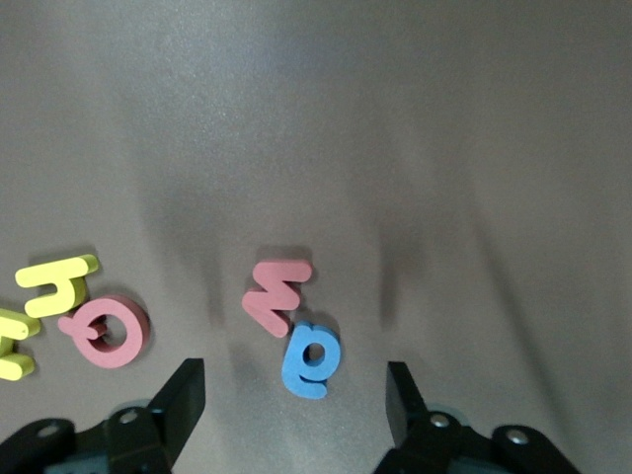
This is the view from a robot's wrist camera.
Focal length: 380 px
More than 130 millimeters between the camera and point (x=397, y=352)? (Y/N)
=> Y
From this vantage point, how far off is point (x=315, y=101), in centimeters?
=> 16.0 centimeters
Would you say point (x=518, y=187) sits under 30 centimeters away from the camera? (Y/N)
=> Y
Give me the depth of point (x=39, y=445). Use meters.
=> 0.095 meters
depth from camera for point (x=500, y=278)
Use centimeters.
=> 16.9 centimeters
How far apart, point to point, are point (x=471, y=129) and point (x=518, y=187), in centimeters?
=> 3.2 centimeters
